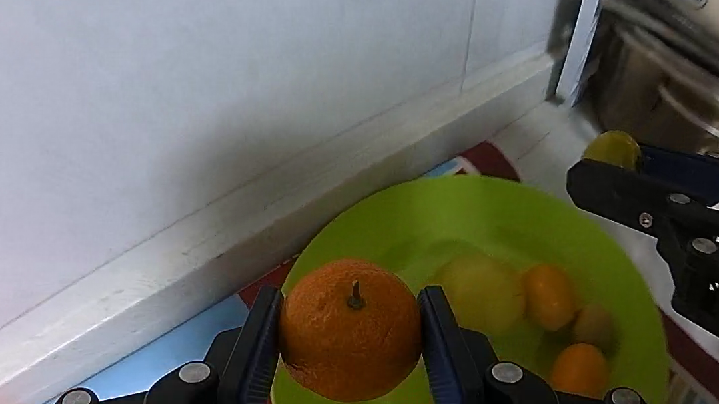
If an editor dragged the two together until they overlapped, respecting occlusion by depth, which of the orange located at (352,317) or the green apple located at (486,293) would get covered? The green apple.
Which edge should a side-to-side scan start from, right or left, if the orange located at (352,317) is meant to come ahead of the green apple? Left.
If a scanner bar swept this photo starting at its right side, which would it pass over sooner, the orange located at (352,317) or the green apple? The green apple.
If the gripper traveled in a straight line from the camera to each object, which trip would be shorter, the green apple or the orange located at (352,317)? The orange.
